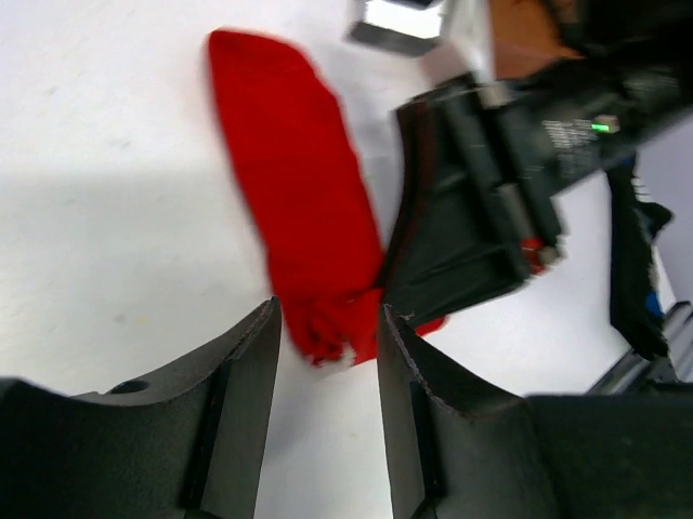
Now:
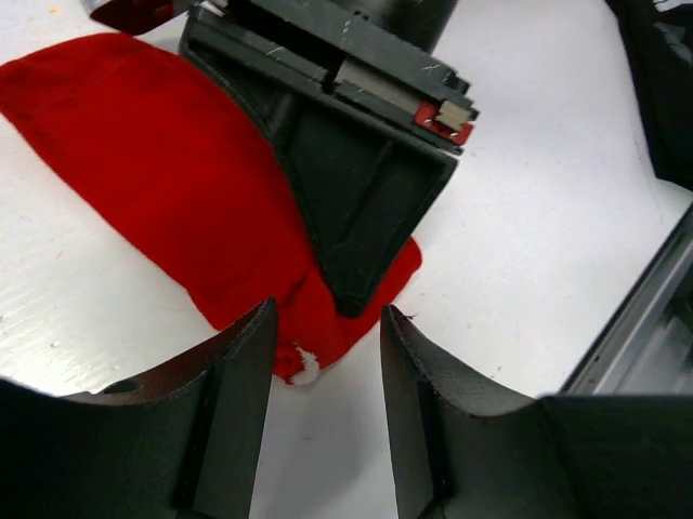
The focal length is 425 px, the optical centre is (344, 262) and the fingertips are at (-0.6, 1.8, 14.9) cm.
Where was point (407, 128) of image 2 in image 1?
[518, 245]
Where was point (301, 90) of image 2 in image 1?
[475, 178]
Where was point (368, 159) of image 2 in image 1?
[473, 245]
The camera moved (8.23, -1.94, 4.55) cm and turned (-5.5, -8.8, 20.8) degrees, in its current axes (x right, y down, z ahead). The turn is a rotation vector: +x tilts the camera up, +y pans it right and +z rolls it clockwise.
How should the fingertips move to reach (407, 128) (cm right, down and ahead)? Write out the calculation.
Match in image 1: (518, 245)
Lens distortion: small
Without the rotation = (518, 245) rotated by (5.5, 8.8, -20.8) degrees = (575, 122)
Parallax in x = 575 - 407 = 168 px
Pixels from centre = 575 - 344 = 231 px
Depth = (focal length * move right - pixels from centre * move ahead) / parallax = (425 * 8.23 - 231 * 4.55) / 168 = (3497.75 - 1051.05) / 168 = 2446.7 / 168 = 14.6 cm
Right of the camera = (x - centre x) * depth / focal length = (407 - 344) * 14.6 / 425 = 2.2 cm
Down from the camera = (y - centre y) * depth / focal length = (128 - 262) * 14.6 / 425 = -4.6 cm
From the fingertips = (right, down, depth) - fingertips = (2.2, -4.6, 14.6) - (-0.6, 1.8, 14.9) = (2.8, -6.4, -0.3) cm
Is that point where the fingertips would close? no
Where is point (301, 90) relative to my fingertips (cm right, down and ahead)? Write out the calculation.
Match in image 1: (475, 178)
Lens distortion: small
Without the rotation = (475, 178) rotated by (5.5, 8.8, -20.8) degrees = (504, 72)
Parallax in x = 504 - 301 = 203 px
Pixels from centre = 504 - 344 = 160 px
Depth = (focal length * move right - pixels from centre * move ahead) / parallax = (425 * 8.23 - 160 * 4.55) / 203 = (3497.75 - 728) / 203 = 2769.75 / 203 = 13.6 cm
Right of the camera = (x - centre x) * depth / focal length = (301 - 344) * 13.6 / 425 = -1.4 cm
Down from the camera = (y - centre y) * depth / focal length = (90 - 262) * 13.6 / 425 = -5.5 cm
From the fingertips = (right, down, depth) - fingertips = (-1.4, -5.5, 13.6) - (-0.6, 1.8, 14.9) = (-0.8, -7.3, -1.3) cm
Is that point where the fingertips would close? no
